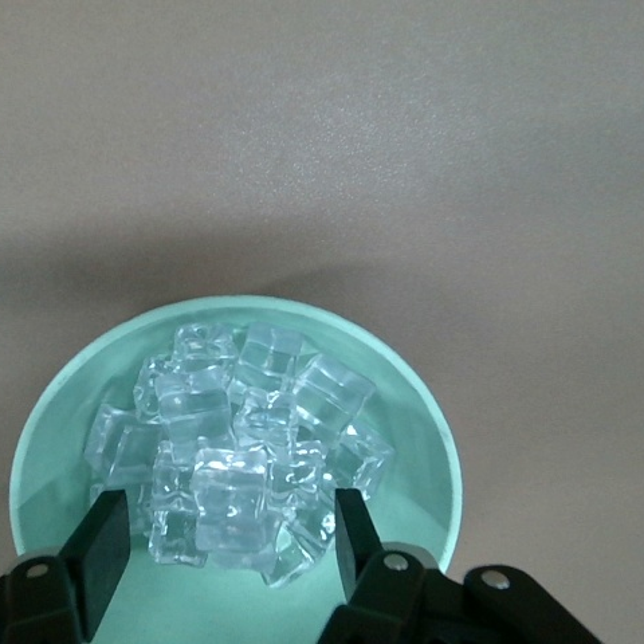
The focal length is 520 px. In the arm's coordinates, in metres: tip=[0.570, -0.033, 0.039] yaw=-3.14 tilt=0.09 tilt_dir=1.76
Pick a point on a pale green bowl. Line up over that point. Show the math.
Pale green bowl: pixel (48, 442)
Going straight down, the gripper lands at: (232, 484)
Gap right in the picture ≈ -0.054 m
Gap up in the picture ≈ 0.024 m
Picture right, in the arm's axes = (cos(yaw), sin(yaw)) = (cos(-3.14), sin(-3.14)) = (-1.000, -0.002)
Picture up, in the arm's axes = (-sin(yaw), cos(yaw)) = (0.002, -1.000)
Move = gap right * picture right + gap up * picture up = -0.054 * (-1.000, -0.002) + 0.024 * (0.002, -1.000) = (0.054, -0.024) m
Goal = tip + move = (0.570, -0.033) + (0.054, -0.024) = (0.624, -0.057) m
Length of the move = sqrt(0.054^2 + (-0.024)^2) = 0.059 m
Lined up already (within 0.02 m)? 0.059 >= 0.02, so no
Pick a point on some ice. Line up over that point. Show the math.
Ice: pixel (240, 428)
Going straight down, the gripper lands at: (232, 484)
Gap right in the picture ≈ 0.004 m
Gap up in the picture ≈ 0.021 m
Picture right, in the arm's axes = (cos(yaw), sin(yaw)) = (cos(-3.14), sin(-3.14)) = (-1.000, -0.002)
Picture up, in the arm's axes = (-sin(yaw), cos(yaw)) = (0.002, -1.000)
Move = gap right * picture right + gap up * picture up = 0.004 * (-1.000, -0.002) + 0.021 * (0.002, -1.000) = (-0.004, -0.021) m
Goal = tip + move = (0.570, -0.033) + (-0.004, -0.021) = (0.566, -0.054) m
Length of the move = sqrt((-0.004)^2 + (-0.021)^2) = 0.021 m
Lined up already (within 0.02 m)? 0.021 >= 0.02, so no
